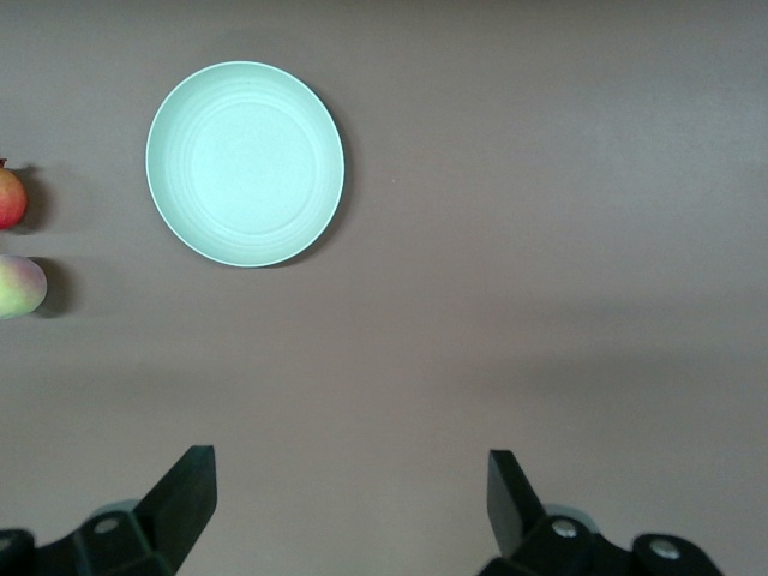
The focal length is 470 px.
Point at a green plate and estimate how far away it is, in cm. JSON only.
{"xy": [246, 161], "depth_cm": 54.3}
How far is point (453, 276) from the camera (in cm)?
55.9
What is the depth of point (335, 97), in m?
0.532
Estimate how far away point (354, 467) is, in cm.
60.0
